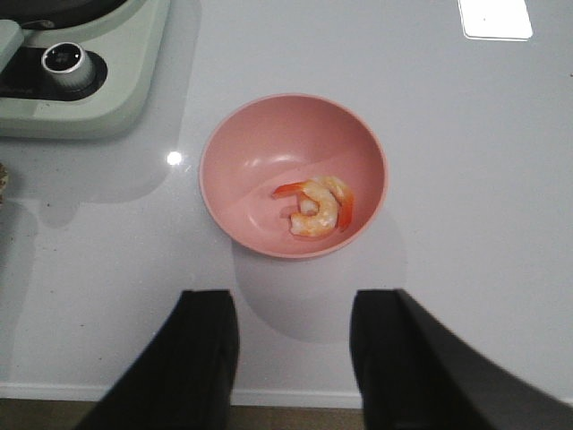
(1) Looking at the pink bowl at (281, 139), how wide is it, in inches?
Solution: Around 5.2 inches.
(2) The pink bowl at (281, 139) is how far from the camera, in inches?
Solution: Around 14.4 inches.
